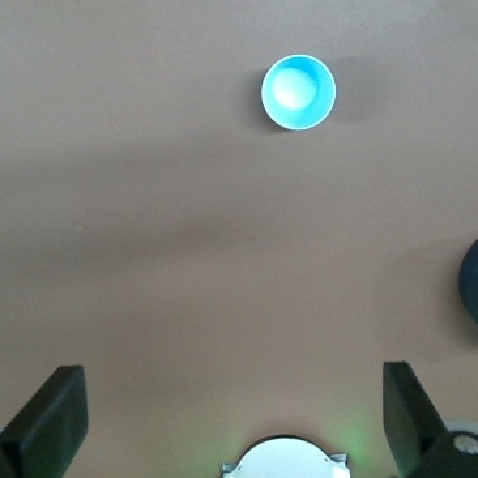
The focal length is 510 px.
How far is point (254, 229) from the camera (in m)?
0.642
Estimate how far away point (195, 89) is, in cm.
60.0
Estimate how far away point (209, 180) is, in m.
0.626
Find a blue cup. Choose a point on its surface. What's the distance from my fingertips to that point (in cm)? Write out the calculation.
Where the fingertips would meet: pixel (236, 370), depth ~ 16.4 cm
Blue cup: pixel (299, 86), depth ~ 58.6 cm
Ahead = object depth - fingertip depth = 58.6 - 16.4 = 42.2 cm
Right of the fingertips ~ 4.5 cm
Down from the fingertips ~ -17.5 cm
Straight-line distance = sqrt(ahead**2 + right**2 + down**2) = sqrt(42.2**2 + 4.5**2 + (-17.5)**2) = 45.9 cm
